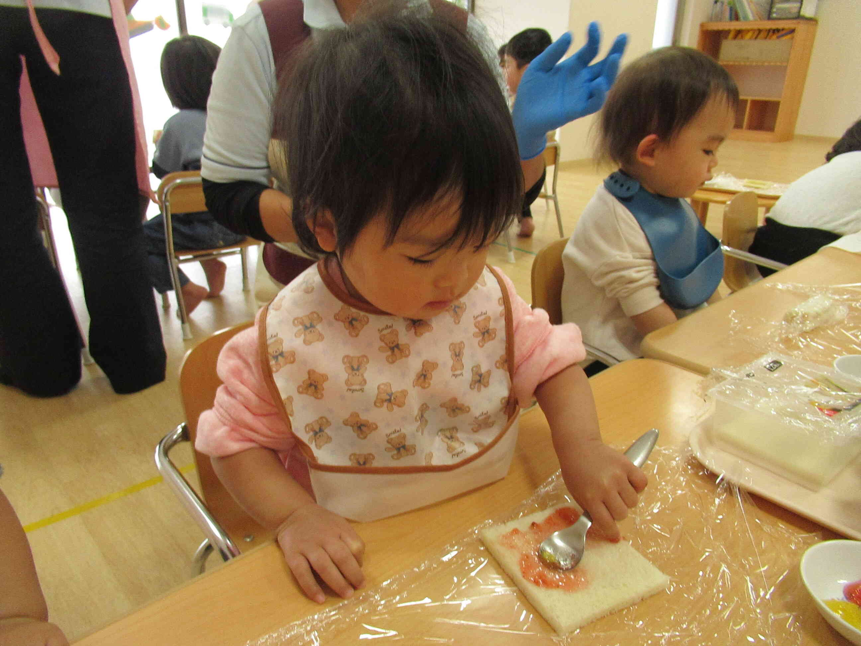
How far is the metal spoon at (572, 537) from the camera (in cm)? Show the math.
Edge pixels: (658, 432), (540, 561)
Actual size across the view ≈ 15.9 cm
Apparent size = √((658 − 540)² + (561 − 432)²) = 175 px
Focal length ≈ 570 px
Distance = focal length × actual size ÷ apparent size = 570 × 15.9 ÷ 175 = 51.8 cm
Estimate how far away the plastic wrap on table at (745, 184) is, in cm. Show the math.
Edge pixels: (707, 181), (784, 191)
Actual size across the view ≈ 33.5 cm
Apparent size = √((784 − 707)² + (191 − 181)²) = 78 px
Distance = focal length × actual size ÷ apparent size = 570 × 33.5 ÷ 78 = 244.8 cm
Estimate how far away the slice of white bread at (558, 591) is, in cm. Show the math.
Edge pixels: (480, 535), (667, 584)
Actual size across the view ≈ 16.3 cm
Apparent size = √((667 − 480)² + (584 − 535)²) = 193 px
Distance = focal length × actual size ÷ apparent size = 570 × 16.3 ÷ 193 = 48.1 cm
